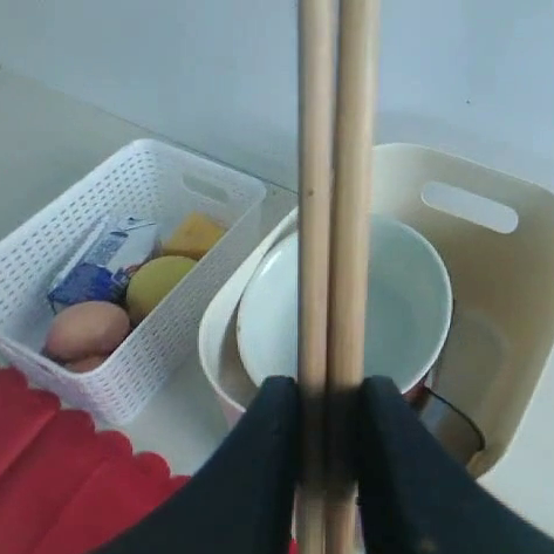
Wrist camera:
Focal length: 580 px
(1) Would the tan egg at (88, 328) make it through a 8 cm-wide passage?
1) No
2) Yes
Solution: 2)
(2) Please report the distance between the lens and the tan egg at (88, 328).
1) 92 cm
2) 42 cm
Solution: 2)
